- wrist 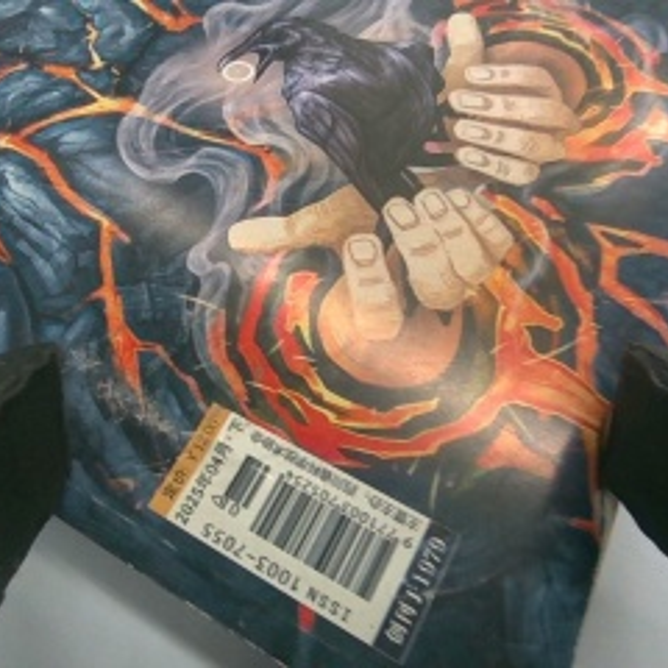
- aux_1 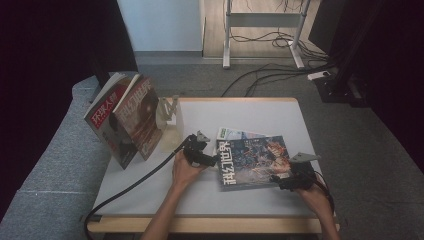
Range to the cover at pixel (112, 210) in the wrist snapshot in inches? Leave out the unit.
4.2

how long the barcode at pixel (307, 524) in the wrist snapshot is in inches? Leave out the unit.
0.7

